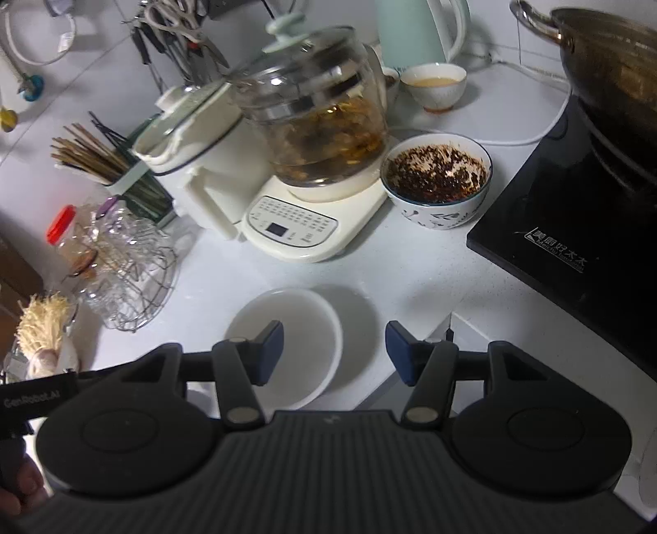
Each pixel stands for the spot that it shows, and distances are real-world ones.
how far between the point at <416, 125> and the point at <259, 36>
Approx. 40.9 centimetres
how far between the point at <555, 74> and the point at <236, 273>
Approx. 74.3 centimetres
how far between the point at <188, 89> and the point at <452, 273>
Approx. 51.8 centimetres
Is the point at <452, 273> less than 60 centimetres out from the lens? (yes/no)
Yes
